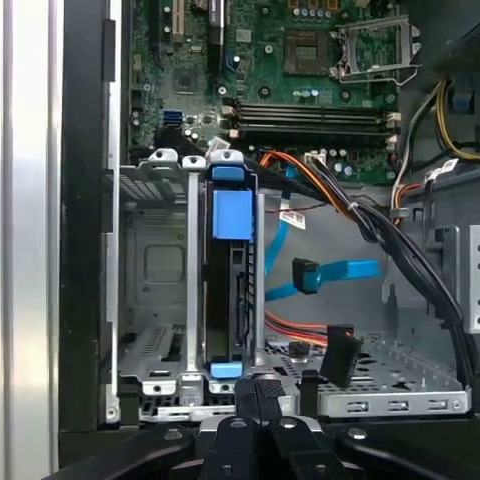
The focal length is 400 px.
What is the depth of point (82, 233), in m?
0.191
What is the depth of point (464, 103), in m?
0.383
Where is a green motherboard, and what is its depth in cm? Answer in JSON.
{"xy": [293, 70], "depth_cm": 35.9}
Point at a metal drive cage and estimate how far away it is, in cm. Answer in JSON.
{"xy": [154, 271], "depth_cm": 36.2}
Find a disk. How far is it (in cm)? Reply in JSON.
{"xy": [231, 290], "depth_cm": 21.7}
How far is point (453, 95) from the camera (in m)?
0.381
